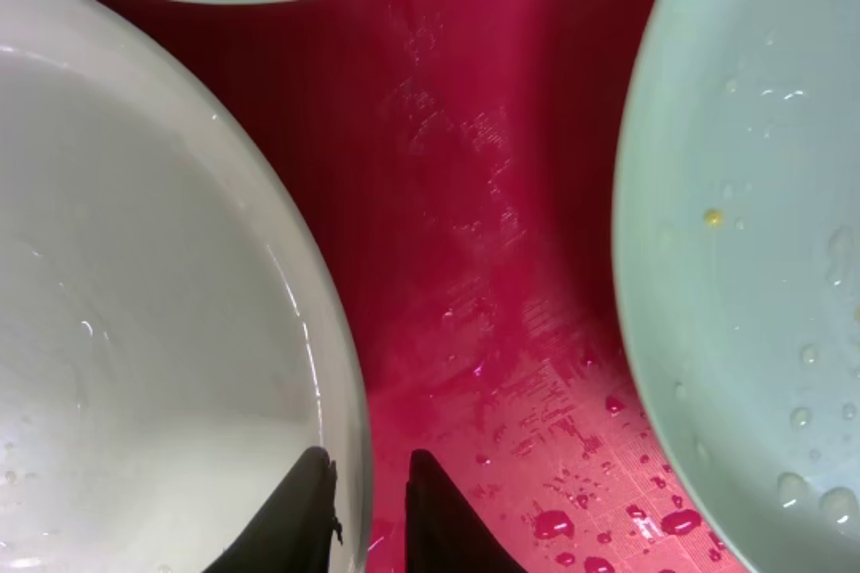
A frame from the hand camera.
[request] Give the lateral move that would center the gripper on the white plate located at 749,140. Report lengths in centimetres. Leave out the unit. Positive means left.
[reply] -6.8
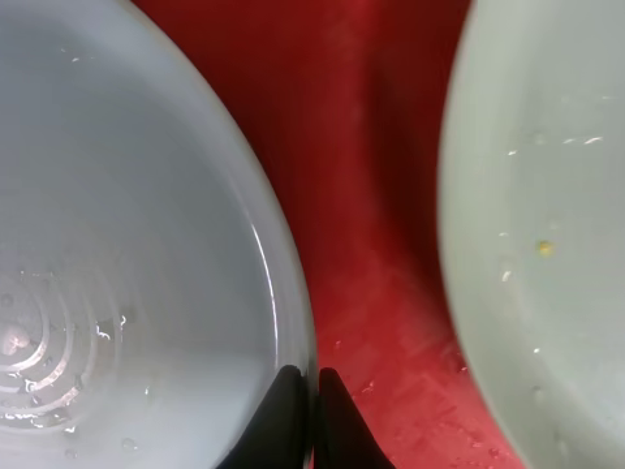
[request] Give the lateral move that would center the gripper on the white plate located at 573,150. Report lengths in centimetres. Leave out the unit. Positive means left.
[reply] -5.3
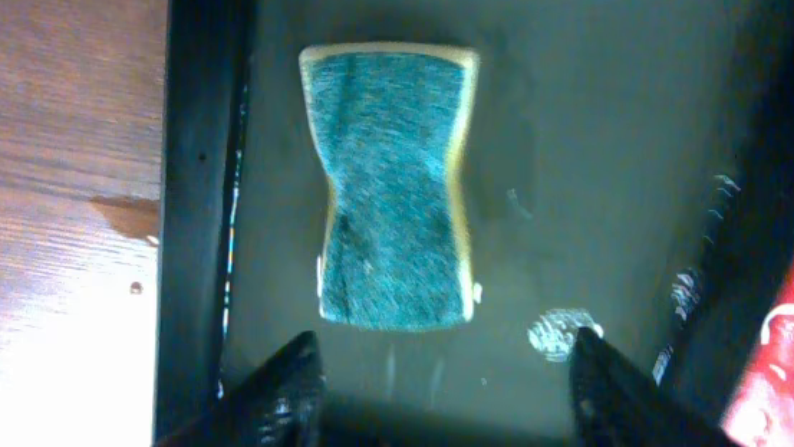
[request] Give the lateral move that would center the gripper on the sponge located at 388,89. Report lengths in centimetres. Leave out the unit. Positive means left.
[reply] 1.8
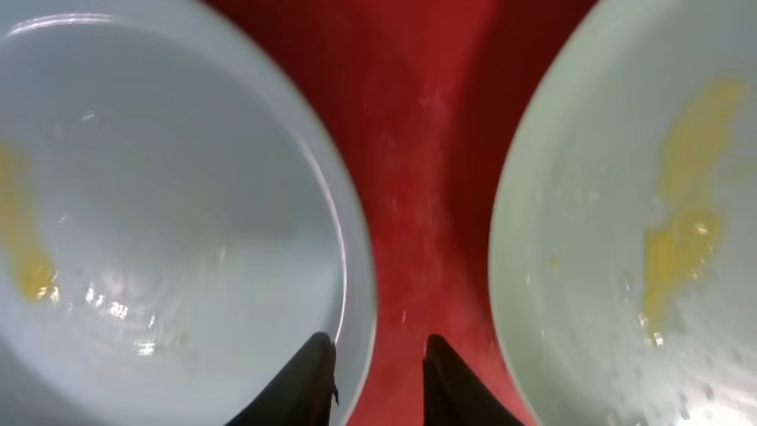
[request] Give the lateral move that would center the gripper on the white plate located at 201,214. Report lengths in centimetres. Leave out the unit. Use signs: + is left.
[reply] 5.0
